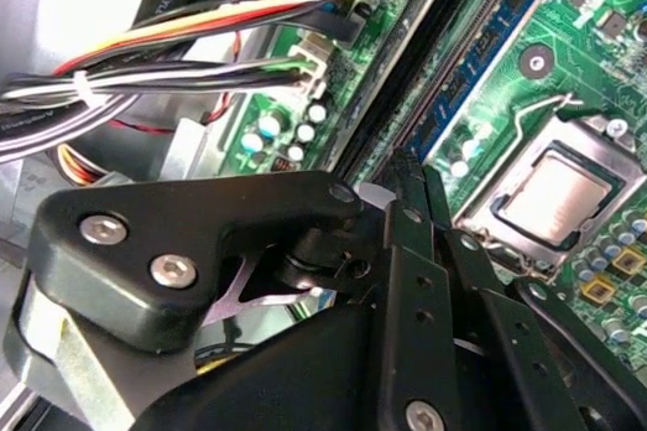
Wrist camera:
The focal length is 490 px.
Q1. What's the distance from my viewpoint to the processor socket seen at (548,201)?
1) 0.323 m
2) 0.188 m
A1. 2)

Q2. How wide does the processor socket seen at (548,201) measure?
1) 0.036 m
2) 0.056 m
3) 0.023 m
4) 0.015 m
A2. 2)

